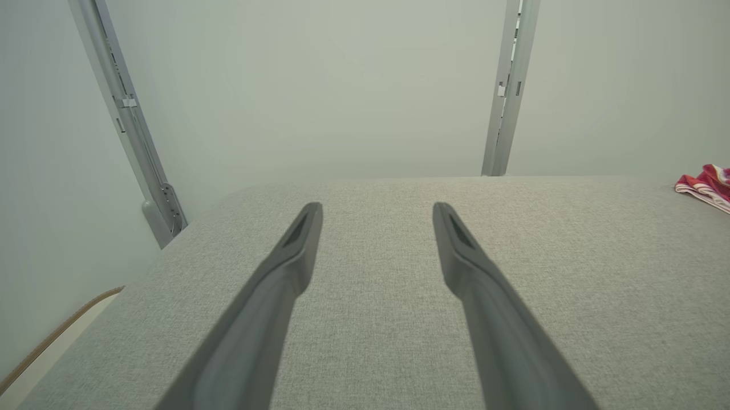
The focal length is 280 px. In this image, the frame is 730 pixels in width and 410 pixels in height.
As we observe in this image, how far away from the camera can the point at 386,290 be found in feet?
0.904

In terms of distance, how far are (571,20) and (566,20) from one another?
1.4 cm

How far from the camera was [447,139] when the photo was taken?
30.86 inches

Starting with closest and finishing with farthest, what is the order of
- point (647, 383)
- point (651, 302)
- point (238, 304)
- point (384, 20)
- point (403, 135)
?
point (238, 304), point (647, 383), point (651, 302), point (384, 20), point (403, 135)

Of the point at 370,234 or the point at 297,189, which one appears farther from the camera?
the point at 297,189

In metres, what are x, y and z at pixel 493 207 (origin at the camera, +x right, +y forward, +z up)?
(0.185, 0.399, -0.018)

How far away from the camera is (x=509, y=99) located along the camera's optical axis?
2.394 ft

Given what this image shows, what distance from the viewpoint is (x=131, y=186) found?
2.312 feet

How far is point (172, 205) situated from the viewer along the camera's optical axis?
89.3 cm

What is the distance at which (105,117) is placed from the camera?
2.043ft

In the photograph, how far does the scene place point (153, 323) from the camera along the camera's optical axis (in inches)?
10.29

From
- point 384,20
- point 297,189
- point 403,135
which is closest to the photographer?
point 297,189

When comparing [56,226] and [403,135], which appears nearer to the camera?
[56,226]

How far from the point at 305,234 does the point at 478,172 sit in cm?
81.8

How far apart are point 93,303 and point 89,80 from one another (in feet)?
1.613

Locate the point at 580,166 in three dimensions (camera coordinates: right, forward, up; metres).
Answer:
(0.637, 0.807, 0.084)

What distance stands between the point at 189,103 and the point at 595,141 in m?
1.143

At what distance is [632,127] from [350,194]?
33.14 inches

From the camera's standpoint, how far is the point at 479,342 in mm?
70

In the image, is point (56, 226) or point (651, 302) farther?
point (56, 226)

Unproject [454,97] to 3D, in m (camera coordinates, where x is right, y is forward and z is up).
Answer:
(0.237, 0.730, 0.259)

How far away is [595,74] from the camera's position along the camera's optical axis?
27.11 inches

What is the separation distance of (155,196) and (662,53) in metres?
1.416
